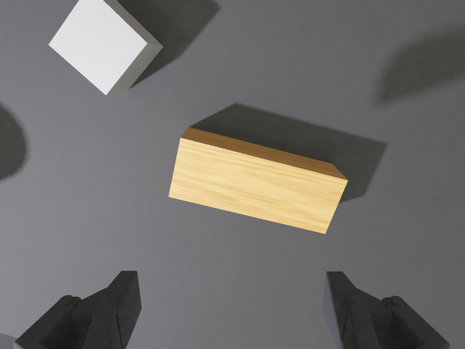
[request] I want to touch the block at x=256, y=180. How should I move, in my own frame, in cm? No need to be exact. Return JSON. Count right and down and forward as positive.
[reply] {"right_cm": 2, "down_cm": -1, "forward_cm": 10}
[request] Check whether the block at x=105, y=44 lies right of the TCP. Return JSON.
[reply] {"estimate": false}
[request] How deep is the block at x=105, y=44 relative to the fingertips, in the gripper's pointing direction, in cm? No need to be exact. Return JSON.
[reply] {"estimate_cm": 10}
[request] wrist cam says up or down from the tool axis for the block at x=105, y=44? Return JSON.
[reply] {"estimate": "up"}
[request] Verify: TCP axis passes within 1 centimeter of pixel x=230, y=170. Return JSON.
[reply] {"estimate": false}
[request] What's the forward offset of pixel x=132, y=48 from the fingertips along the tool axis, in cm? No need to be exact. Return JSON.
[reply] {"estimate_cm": 10}
